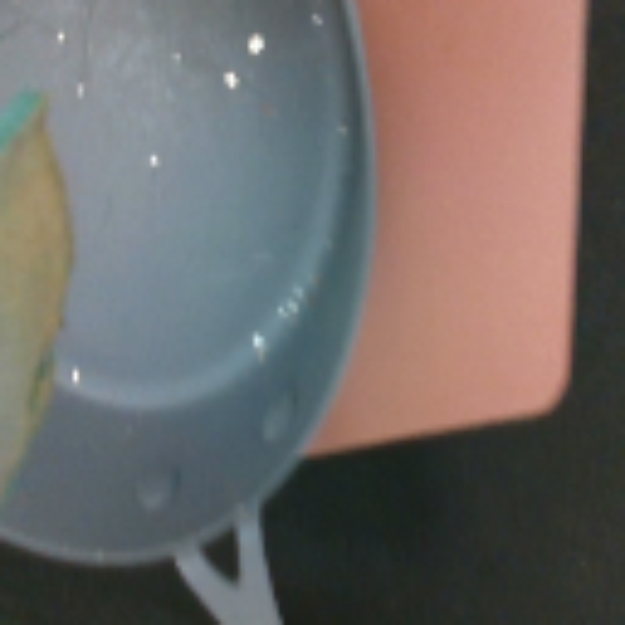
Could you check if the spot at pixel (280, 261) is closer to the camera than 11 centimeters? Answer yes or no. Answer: no
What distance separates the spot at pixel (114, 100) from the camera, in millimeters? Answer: 142 millimeters
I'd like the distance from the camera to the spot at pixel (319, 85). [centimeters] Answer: 13.8 centimeters
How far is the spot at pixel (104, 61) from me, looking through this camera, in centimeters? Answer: 14.0 centimeters
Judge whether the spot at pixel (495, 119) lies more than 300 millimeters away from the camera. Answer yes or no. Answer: no
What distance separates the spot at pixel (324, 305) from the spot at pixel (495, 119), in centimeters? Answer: 5.3 centimeters
